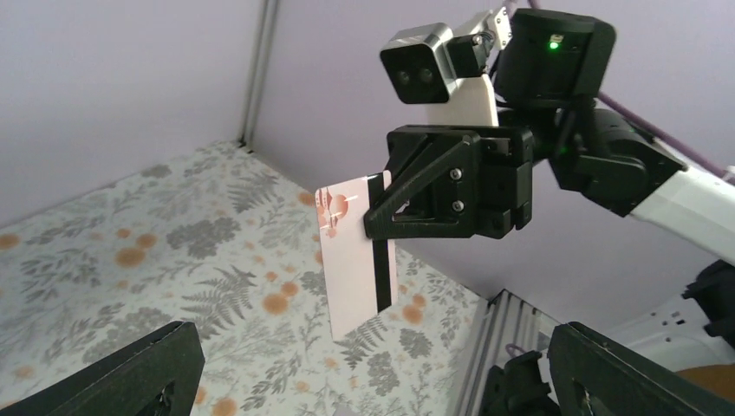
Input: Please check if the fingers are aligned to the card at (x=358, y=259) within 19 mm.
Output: No.
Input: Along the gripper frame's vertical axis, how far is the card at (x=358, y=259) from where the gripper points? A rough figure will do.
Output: Down: 0.04 m.
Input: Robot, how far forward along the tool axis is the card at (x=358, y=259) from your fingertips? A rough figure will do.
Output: 0.10 m.
